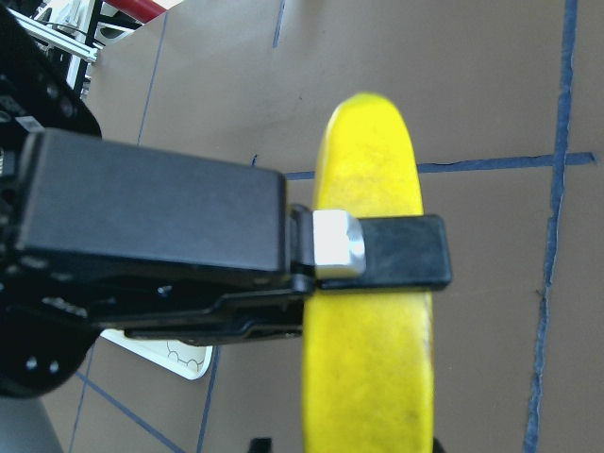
what is distance of point (382, 15) to the camera
No need to be exact. Say it as you would aloud.
fifty-two centimetres

Need depth of point (257, 123) from the camera. No need to be exact. Say it as you would aloud.
sixty-five centimetres

For my depth test, please say which of point (267, 103) and point (456, 144) is the farther object.
point (267, 103)

Which one is closer up, point (341, 411) or point (478, 159)?
point (341, 411)

